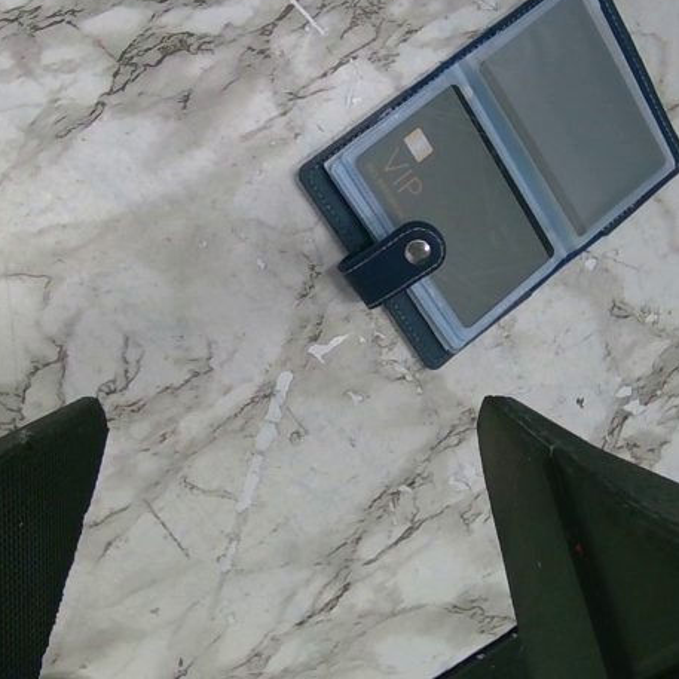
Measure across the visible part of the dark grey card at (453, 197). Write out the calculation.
True size: about 8.4 cm
Edge pixels: (403, 122), (514, 289)
Size in pixels = sqrt((514 - 403)^2 + (289 - 122)^2) = 201 px
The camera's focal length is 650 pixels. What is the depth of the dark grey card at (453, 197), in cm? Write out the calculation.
Depth = focal length * true size / size in pixels = 650 * 8.4 / 201 = 27.2 cm
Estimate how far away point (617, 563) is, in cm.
8.3
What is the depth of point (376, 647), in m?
0.302
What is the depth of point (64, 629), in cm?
26.2
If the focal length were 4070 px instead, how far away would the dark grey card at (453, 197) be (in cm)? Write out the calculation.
Depth = focal length * true size / size in pixels = 4070 * 8.4 / 201 = 170.1 cm
